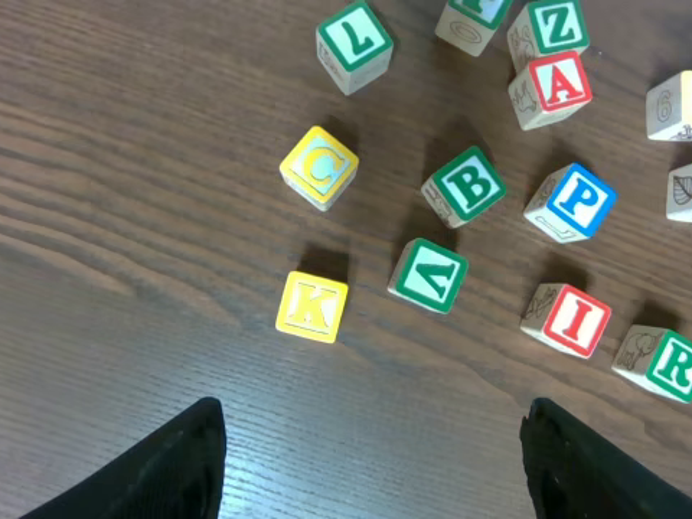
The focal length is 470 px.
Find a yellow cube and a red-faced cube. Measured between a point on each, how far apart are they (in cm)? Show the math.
Yellow cube: at (315, 296), depth ~ 23.0 cm
Red-faced cube: at (564, 322), depth ~ 24.1 cm
Offset in the image plane ~ 12.8 cm
Depth offset = 24.1 - 23.0 = 1.1 cm
Straight-line distance = sqrt(offset in the image plane**2 + depth offset**2) = sqrt(12.8**2 + 1.1**2) = 12.8 cm
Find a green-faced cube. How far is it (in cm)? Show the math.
Pixel: (430, 273)
Edges: (398, 261), (458, 289)
Size in the image = sqrt((458 - 398)**2 + (289 - 261)**2) = 66 px
Actual size ~ 3.3 cm
Depth = focal length * actual size / size in the image = 470 * 3.3 / 66 = 23.5 cm
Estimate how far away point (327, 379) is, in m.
0.259
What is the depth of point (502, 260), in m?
0.271
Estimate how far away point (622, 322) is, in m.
0.275
